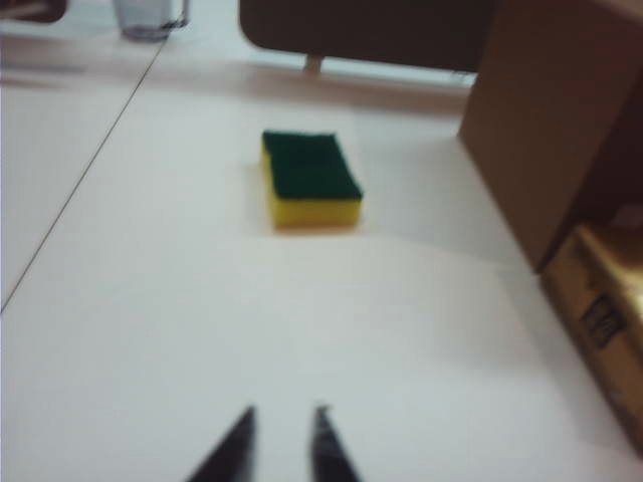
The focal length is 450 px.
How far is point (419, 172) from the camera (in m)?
0.451
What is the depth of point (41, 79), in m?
0.490
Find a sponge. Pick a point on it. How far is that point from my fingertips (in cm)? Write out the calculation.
Where the fingertips would meet: pixel (285, 424), depth ≈ 9.5 cm
Sponge: pixel (313, 191), depth ≈ 35.0 cm
Forward = object depth - fingertip depth = 35.0 - 9.5 = 25.5 cm
Right of the fingertips ≈ -0.3 cm
Down from the fingertips ≈ -7.7 cm
Total distance = sqrt(forward^2 + right^2 + down^2) = sqrt(25.5^2 + (-0.3)^2 + (-7.7)^2) = 26.6 cm
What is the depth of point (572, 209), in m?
0.316
